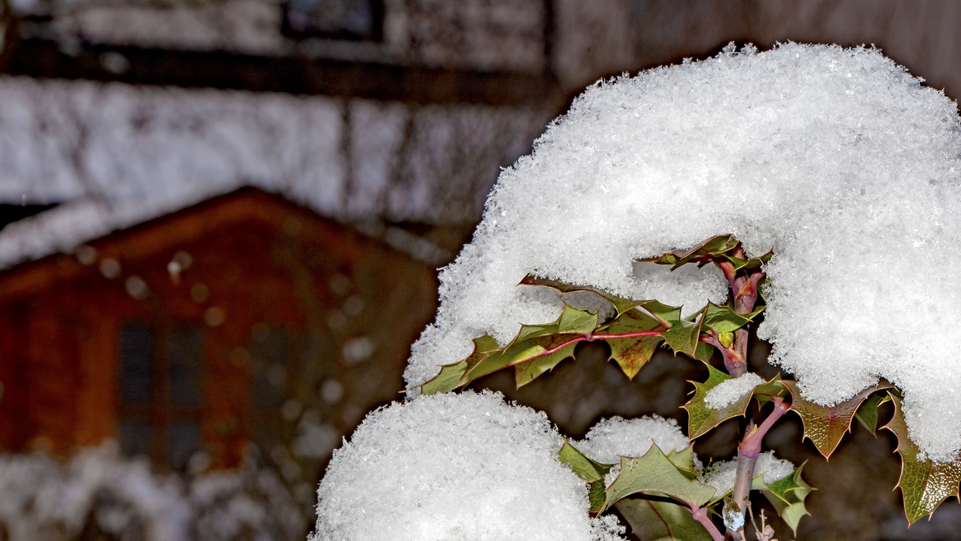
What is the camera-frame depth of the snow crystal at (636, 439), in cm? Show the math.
Edges: (577, 448), (679, 426)
Physical size across the view ≈ 3.2 cm
Size in the image = √((679 - 577)² + (448 - 426)²) = 104 px
Focal length ≈ 3590 px
Depth = focal length · physical size / size in the image = 3590 · 3.2 / 104 = 110.5 cm
